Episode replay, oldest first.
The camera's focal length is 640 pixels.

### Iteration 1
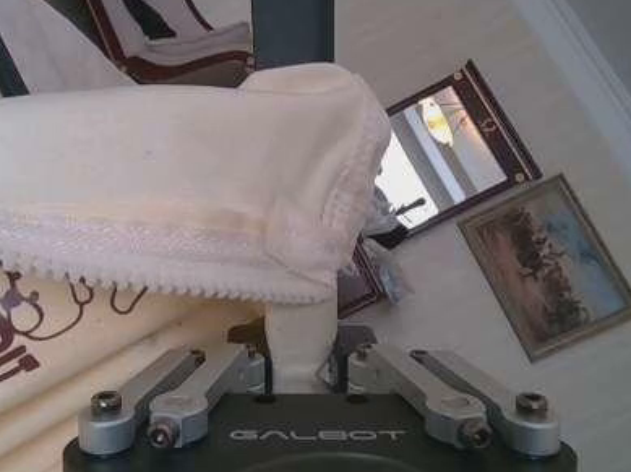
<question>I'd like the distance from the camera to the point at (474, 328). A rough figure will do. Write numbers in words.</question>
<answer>Three hundred forty-seven centimetres</answer>
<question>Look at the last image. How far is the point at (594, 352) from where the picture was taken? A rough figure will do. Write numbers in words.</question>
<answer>Three hundred forty centimetres</answer>

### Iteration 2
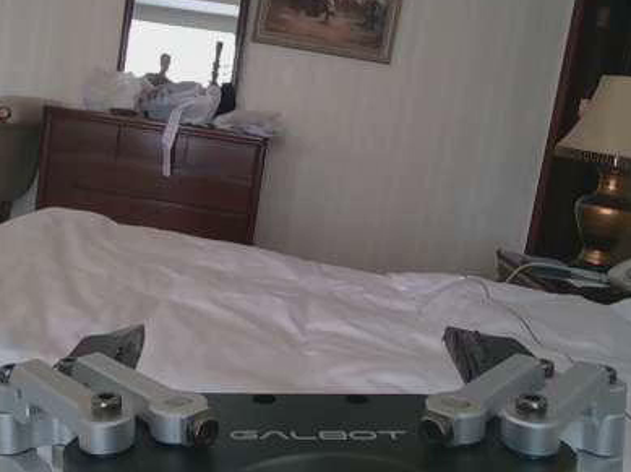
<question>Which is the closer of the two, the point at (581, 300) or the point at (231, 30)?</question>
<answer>The point at (581, 300)</answer>
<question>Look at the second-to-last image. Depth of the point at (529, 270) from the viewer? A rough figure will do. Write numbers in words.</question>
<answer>Three hundred forty-six centimetres</answer>

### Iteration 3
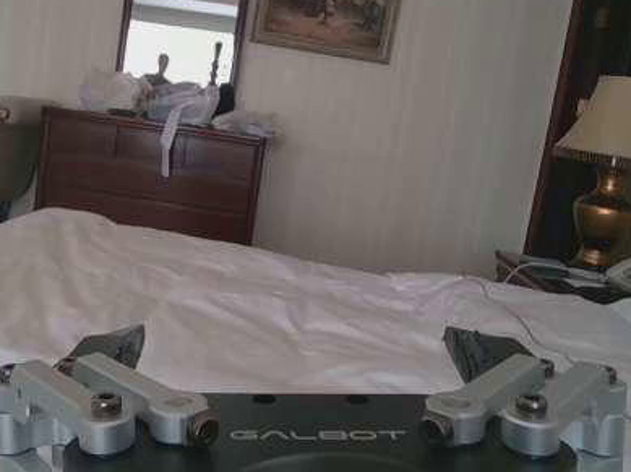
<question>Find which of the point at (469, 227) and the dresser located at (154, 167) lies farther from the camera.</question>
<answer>The point at (469, 227)</answer>
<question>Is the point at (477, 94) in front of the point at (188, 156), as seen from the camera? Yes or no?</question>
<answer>No</answer>
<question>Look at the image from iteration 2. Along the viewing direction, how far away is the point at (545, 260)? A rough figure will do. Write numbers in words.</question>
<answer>Two hundred fifty-one centimetres</answer>
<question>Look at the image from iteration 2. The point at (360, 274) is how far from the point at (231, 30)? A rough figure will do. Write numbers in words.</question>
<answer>Two hundred twenty-five centimetres</answer>
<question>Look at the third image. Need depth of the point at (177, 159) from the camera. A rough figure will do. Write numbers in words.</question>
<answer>Three hundred twenty-two centimetres</answer>
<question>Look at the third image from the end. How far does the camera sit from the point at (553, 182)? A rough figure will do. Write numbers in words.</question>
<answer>Three hundred fifty centimetres</answer>
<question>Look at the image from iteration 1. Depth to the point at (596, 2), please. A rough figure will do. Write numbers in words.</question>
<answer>Three hundred twenty-seven centimetres</answer>
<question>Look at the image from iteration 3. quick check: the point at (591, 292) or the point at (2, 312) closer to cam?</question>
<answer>The point at (2, 312)</answer>
